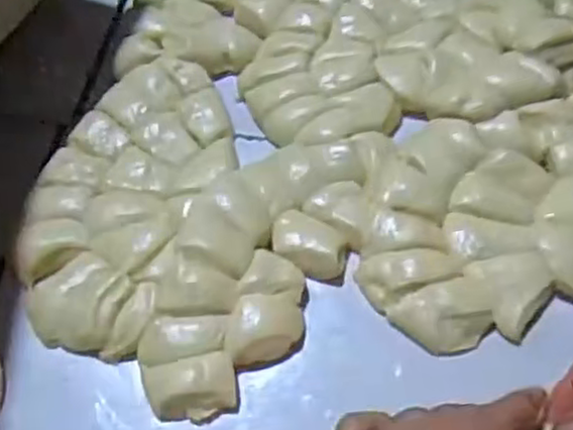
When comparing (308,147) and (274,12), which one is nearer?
(308,147)

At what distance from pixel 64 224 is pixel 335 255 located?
0.176 metres

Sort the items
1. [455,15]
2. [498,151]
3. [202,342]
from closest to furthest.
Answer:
1. [202,342]
2. [498,151]
3. [455,15]

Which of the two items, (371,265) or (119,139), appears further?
(119,139)

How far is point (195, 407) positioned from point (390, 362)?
0.388 feet

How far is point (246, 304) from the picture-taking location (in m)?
0.434

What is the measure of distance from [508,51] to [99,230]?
0.313 m

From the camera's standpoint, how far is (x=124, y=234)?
1.501 ft

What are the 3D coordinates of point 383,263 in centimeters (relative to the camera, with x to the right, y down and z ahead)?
(6.0, 3.0, 44.1)

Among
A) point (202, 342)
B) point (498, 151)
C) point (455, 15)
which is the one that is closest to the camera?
point (202, 342)

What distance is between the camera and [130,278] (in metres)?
0.440

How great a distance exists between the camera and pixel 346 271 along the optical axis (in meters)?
0.454

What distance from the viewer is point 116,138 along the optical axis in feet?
1.627

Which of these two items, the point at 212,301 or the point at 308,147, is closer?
the point at 212,301

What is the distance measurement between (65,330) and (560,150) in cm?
33.7

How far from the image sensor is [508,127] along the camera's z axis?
0.478m

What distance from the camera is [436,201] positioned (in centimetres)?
46.0

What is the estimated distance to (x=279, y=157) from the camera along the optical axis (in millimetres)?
484

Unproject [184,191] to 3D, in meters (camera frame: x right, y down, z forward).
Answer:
(-0.070, -0.016, 0.484)

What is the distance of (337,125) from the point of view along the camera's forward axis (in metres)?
0.499

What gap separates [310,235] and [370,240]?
38 millimetres

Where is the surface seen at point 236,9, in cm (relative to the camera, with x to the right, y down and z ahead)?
(-4.1, -16.7, 56.7)

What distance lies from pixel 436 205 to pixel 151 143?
199 millimetres
